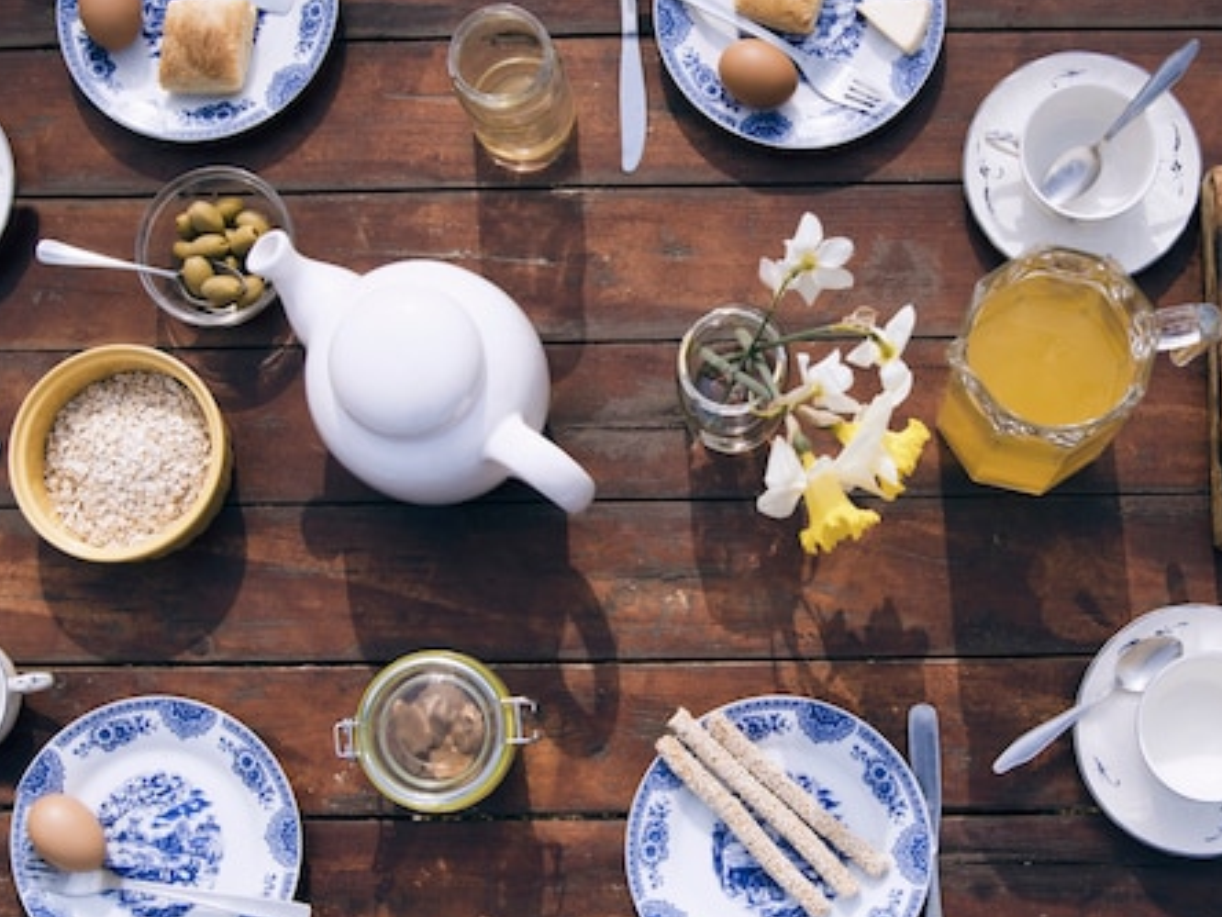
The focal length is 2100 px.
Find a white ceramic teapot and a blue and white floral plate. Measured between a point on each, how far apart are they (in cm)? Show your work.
White ceramic teapot: at (422, 378), depth ≈ 117.2 cm
Blue and white floral plate: at (738, 890), depth ≈ 131.6 cm
Gap across the image ≈ 36.0 cm
Depth gap = 131.6 - 117.2 = 14.4 cm
Total distance = √(gap across the image² + depth gap²) = √(36.0² + 14.4²) = 38.8 cm
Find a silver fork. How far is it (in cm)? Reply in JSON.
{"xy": [807, 61], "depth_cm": 136.6}
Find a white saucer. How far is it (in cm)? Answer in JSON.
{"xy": [1146, 791], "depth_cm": 131.4}
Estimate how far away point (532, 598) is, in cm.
134.4
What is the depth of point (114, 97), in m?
1.37
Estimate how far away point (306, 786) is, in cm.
133.5
